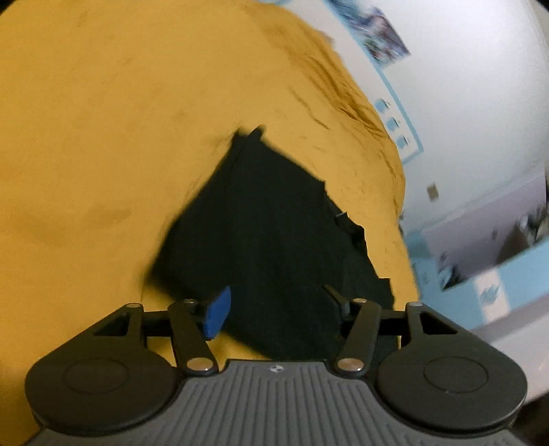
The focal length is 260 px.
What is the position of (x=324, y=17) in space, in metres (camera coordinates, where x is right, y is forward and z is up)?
(0.373, 1.399, 1.565)

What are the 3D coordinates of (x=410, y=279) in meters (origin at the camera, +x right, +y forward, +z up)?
(0.677, 1.120, -0.259)

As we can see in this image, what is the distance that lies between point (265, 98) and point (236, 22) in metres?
0.40

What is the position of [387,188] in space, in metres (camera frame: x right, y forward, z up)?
(0.783, 1.633, 0.270)

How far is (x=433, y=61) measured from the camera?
1.44 metres

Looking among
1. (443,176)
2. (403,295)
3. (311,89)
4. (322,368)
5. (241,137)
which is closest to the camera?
(322,368)

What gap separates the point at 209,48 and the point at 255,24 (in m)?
0.68

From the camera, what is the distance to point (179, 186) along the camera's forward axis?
236 mm

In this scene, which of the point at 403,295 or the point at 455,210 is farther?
the point at 455,210

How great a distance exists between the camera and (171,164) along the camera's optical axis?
237 mm

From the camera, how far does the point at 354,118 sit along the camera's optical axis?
1.53 m

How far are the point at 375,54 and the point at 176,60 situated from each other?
1.89 meters

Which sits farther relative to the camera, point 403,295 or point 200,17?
point 403,295

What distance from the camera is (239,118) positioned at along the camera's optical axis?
15.33 inches

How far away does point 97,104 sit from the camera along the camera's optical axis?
0.569ft

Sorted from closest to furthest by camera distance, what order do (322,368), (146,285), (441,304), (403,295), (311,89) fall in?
(322,368), (146,285), (403,295), (311,89), (441,304)

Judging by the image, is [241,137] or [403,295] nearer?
[241,137]

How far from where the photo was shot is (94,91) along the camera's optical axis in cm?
17.3

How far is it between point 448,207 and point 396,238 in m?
1.56

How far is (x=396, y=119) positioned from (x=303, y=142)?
5.438 ft

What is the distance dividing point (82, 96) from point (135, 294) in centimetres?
18.3

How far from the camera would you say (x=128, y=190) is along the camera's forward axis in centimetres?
18.4

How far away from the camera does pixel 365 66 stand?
1.60m
